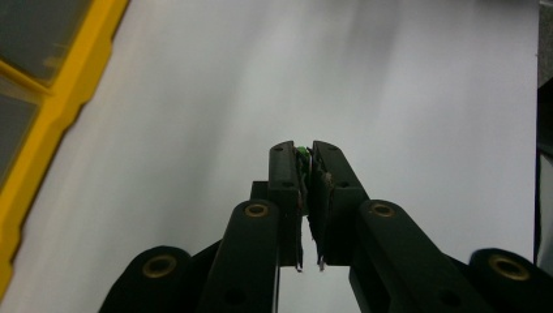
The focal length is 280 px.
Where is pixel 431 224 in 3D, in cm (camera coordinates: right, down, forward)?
(11.9, 5.3, 21.7)

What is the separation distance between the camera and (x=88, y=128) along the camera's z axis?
23.4 centimetres

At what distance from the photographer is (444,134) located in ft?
0.772

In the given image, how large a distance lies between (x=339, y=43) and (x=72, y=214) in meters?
0.264

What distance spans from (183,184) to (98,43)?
138 mm

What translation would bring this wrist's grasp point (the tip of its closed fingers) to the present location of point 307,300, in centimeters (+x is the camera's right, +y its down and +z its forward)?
(1.3, 9.7, 9.1)

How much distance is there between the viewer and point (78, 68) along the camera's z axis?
0.729 feet

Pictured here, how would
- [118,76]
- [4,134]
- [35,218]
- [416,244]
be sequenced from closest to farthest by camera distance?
[416,244]
[4,134]
[35,218]
[118,76]

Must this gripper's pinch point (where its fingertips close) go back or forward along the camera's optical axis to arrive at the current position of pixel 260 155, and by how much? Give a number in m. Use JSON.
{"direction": "forward", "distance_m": 0.117}

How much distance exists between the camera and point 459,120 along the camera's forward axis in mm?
238

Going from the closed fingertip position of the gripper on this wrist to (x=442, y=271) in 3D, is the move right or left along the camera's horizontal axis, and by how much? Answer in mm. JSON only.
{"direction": "right", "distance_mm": 22}

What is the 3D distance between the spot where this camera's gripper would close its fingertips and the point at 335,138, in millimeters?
129

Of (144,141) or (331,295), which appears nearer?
(331,295)

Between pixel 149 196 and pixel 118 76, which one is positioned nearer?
pixel 149 196

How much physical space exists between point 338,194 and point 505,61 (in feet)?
0.894

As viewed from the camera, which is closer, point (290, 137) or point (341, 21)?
point (290, 137)

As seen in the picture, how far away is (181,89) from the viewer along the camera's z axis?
0.244 m

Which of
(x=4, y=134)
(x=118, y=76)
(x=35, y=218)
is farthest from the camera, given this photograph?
(x=118, y=76)

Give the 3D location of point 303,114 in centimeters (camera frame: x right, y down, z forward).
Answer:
(2.2, -3.6, 23.9)

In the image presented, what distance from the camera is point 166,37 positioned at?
25.6 centimetres

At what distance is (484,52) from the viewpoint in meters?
0.254

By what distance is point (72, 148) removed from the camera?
0.755 ft

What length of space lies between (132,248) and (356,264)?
191 millimetres

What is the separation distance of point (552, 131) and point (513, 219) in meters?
0.090

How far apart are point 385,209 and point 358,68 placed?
20.2cm

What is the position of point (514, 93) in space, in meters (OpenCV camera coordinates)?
(0.207, -0.055, 0.244)

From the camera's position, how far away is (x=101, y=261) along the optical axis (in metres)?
0.209
